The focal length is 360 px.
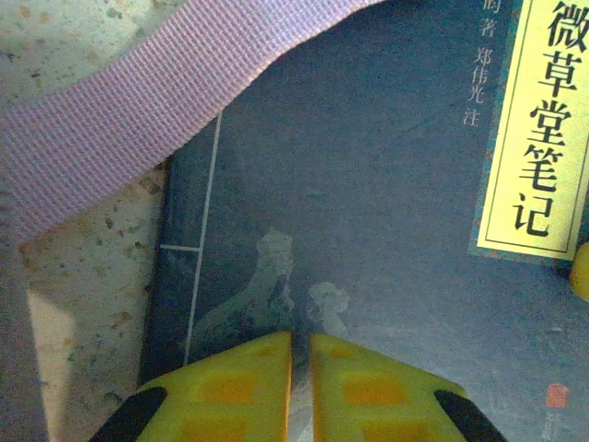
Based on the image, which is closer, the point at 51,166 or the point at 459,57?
the point at 51,166

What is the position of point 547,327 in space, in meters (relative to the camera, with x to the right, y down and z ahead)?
(0.076, 0.032, 0.107)

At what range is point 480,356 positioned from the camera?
104mm

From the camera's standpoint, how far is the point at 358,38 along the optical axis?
94 millimetres

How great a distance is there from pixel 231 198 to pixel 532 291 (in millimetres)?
92

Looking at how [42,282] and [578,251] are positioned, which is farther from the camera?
[578,251]

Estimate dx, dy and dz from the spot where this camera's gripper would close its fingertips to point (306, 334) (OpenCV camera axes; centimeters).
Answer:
(0.2, -0.4, 0.1)

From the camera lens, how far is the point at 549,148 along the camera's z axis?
103 mm

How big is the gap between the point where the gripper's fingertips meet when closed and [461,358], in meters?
0.048

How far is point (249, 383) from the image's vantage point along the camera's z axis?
0.222 ft

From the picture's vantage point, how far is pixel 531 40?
0.333 ft

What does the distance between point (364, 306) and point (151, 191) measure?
0.062 meters

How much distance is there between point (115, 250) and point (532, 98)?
120 mm

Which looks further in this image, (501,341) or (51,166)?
(501,341)

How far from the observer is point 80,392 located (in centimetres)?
8.3

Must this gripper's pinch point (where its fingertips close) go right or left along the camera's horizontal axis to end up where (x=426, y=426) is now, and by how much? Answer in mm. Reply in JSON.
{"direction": "right", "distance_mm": 19}

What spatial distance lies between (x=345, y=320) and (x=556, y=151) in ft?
0.259

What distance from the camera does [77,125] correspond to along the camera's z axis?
0.075 meters

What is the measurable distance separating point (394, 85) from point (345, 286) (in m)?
0.056

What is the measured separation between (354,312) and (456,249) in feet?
0.113

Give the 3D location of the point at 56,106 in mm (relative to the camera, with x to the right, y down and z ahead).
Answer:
(-50, -24, 75)

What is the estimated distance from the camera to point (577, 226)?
4.15 inches

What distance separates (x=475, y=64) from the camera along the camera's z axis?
0.328 feet

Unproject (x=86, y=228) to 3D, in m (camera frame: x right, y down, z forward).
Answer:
(-0.048, 0.002, 0.082)
